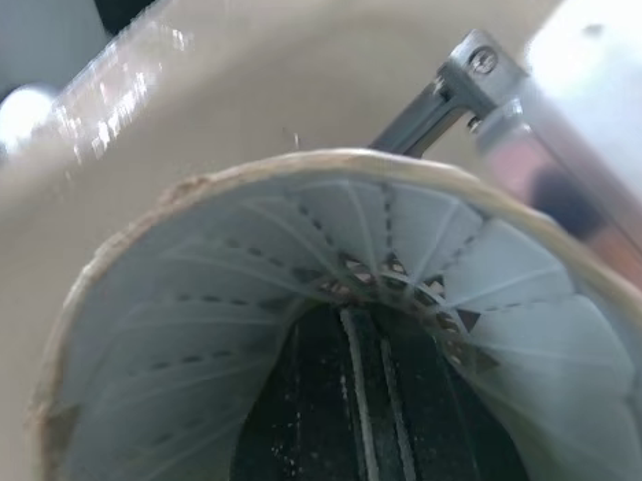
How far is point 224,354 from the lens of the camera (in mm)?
84

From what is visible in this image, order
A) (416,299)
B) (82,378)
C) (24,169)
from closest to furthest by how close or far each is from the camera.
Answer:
(82,378)
(416,299)
(24,169)

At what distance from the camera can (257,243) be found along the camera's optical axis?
0.073 meters

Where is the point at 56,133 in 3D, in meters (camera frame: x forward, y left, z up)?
(0.215, 0.106, 0.043)

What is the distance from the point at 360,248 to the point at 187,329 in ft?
0.091

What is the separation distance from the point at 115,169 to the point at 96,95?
0.039 m

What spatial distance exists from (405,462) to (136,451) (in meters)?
0.038

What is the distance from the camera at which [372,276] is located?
0.294ft

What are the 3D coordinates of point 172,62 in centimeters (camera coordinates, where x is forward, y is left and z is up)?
(23.5, 6.4, 7.7)

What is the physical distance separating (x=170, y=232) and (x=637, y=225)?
2.17 inches

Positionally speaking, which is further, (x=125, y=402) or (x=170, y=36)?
(x=170, y=36)

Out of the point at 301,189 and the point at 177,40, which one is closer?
the point at 301,189

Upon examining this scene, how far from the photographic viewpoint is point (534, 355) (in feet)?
0.244

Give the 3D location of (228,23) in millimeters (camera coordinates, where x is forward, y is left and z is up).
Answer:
(247, 42, 98)

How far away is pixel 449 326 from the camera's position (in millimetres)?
89

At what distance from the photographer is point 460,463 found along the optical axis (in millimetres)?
58

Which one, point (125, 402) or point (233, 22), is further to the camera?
point (233, 22)

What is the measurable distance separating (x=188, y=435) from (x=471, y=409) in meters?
0.043

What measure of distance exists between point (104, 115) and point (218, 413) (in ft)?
0.561

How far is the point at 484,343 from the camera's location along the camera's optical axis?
84 millimetres

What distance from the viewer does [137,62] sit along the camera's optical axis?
23.4 cm

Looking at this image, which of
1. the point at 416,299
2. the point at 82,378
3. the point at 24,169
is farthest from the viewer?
the point at 24,169

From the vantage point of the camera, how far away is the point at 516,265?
0.214ft
